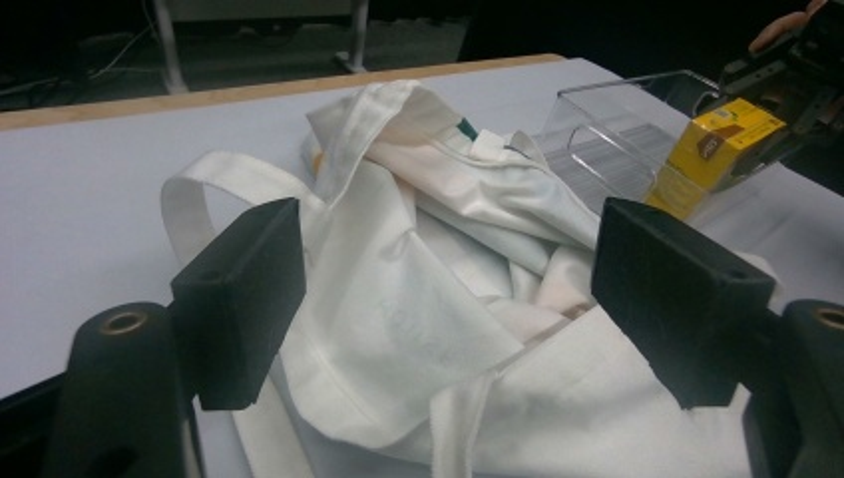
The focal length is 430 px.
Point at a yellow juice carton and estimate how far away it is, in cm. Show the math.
Location: (727, 132)
Edge pixels: (685, 131), (728, 176)
Size in pixels = sqrt((728 - 685)^2 + (176 - 131)^2) = 62 px
Physical size: about 4.6 cm
Depth = focal length * physical size / size in pixels = 430 * 4.6 / 62 = 31.9 cm
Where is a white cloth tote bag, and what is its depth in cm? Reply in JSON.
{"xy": [464, 367], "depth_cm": 21.6}
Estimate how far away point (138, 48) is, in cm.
169.2
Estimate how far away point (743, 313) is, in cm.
7.1
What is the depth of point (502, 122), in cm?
50.9
